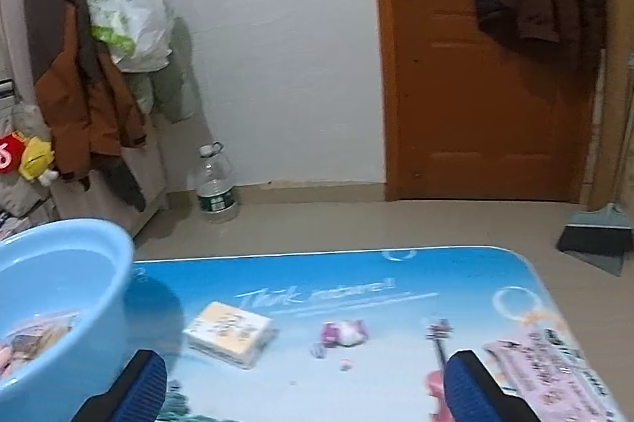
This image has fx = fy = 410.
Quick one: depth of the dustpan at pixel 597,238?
118.3 centimetres or so.
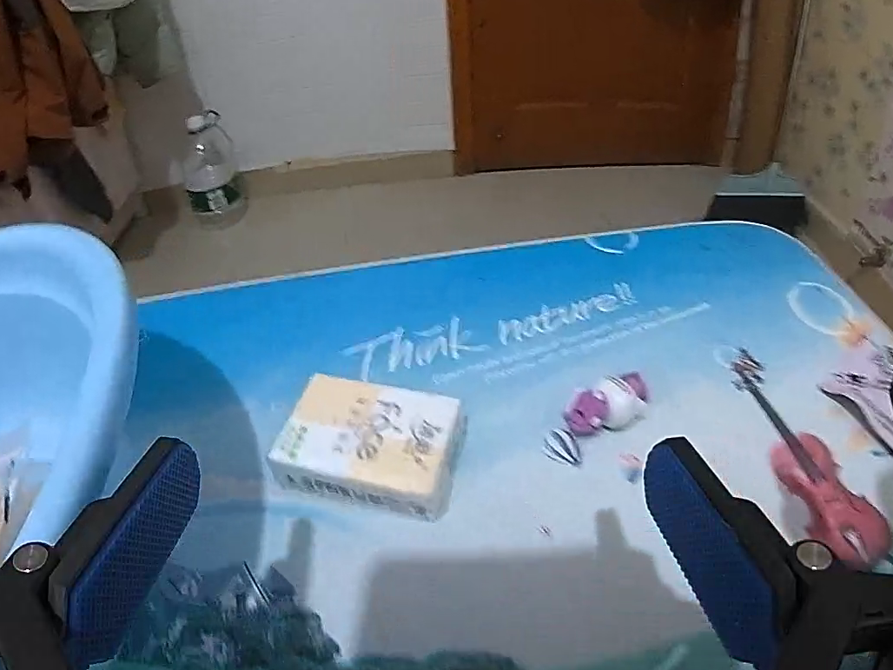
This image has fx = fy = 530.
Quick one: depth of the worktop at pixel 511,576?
16.3 centimetres or so.
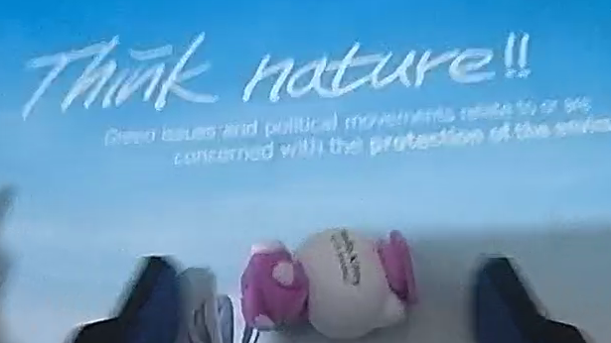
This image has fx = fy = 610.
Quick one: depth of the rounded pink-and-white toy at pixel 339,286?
11.3 centimetres or so.
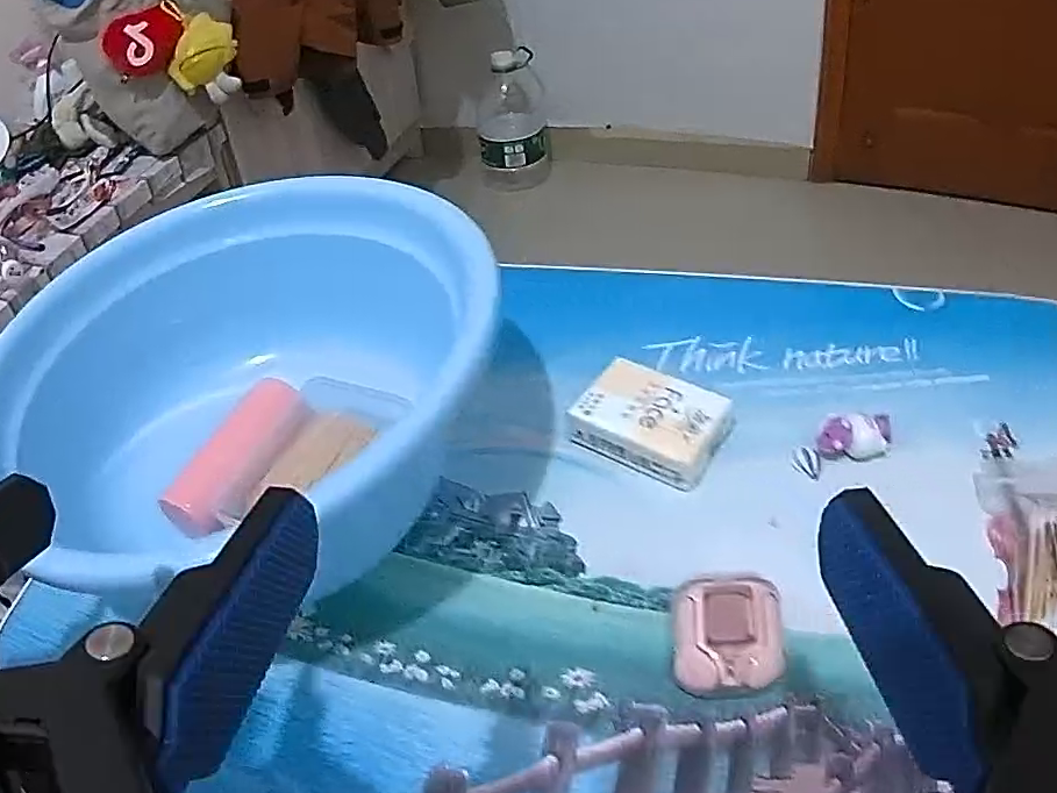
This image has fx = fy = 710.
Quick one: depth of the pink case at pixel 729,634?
22.3 centimetres or so.
